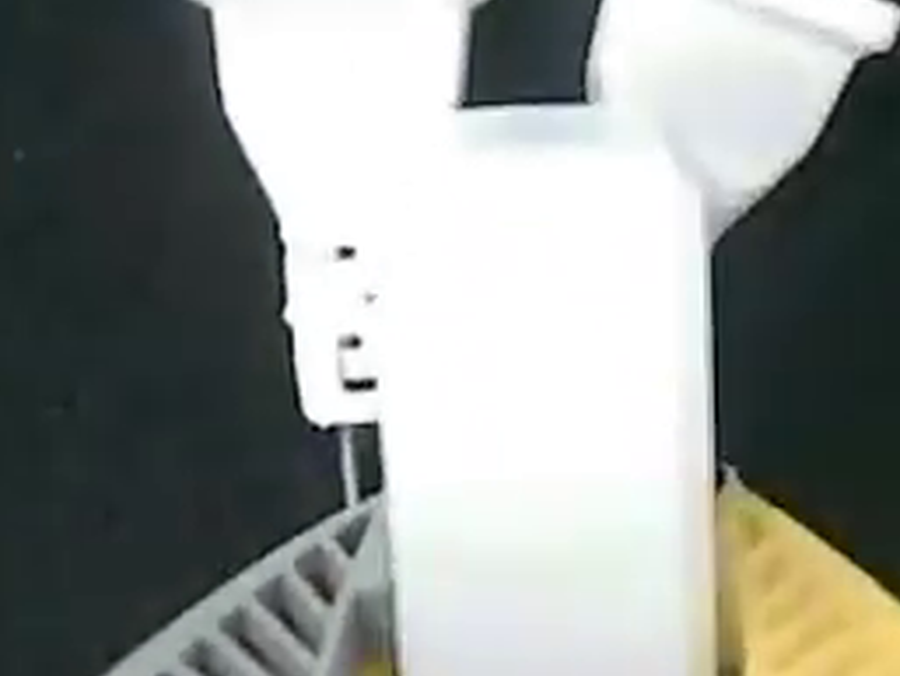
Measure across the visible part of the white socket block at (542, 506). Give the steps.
True size ≈ 2.1 cm
Opposite edges: (388, 511), (713, 502)
Size in the image = √((713 − 388)² + (511 − 502)²) = 325 px
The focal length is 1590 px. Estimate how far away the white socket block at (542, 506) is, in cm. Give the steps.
Distance = focal length × true size ÷ size in the image = 1590 × 2.1 ÷ 325 = 10.3 cm
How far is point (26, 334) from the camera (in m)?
0.133
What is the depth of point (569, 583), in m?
0.106
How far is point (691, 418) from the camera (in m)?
0.102
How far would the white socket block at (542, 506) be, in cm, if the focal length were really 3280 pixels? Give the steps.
Distance = focal length × true size ÷ size in the image = 3280 × 2.1 ÷ 325 = 21.2 cm
